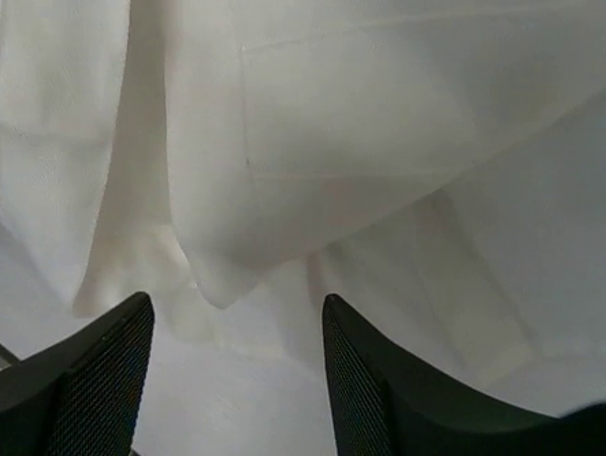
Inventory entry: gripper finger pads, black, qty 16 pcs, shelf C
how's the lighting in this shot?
It's fairly dim, with soft shadows.

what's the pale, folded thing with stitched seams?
a piece of fabric

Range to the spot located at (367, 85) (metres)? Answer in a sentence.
The spot located at (367, 85) has a depth from the camera of 0.146 meters.

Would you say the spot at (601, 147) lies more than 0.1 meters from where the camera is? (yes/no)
Yes

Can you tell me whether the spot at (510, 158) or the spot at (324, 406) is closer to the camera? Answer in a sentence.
When the spot at (510, 158) and the spot at (324, 406) are compared by distance to the camera, the closer is the spot at (510, 158).

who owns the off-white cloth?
Can't tell who owns it from the photo.

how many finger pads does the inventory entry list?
16 pcs

